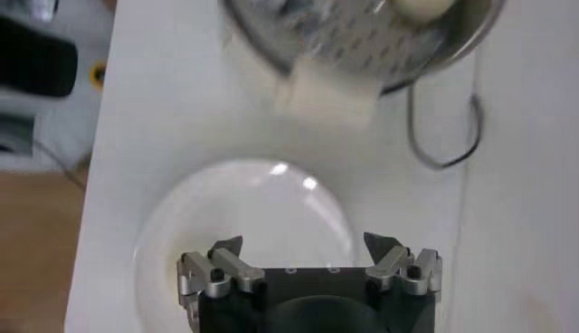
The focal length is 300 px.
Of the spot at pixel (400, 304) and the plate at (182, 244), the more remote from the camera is the plate at (182, 244).
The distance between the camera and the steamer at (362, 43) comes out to 32.8 centimeters.
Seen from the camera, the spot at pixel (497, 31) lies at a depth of 55.2 centimeters.
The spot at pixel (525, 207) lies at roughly 56.0 centimeters from the camera.
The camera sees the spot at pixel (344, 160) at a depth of 48.0 centimeters.
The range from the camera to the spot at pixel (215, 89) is 43.7 centimeters.
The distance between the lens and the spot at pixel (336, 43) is 32.2 centimeters.
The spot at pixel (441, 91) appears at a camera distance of 52.3 centimeters.
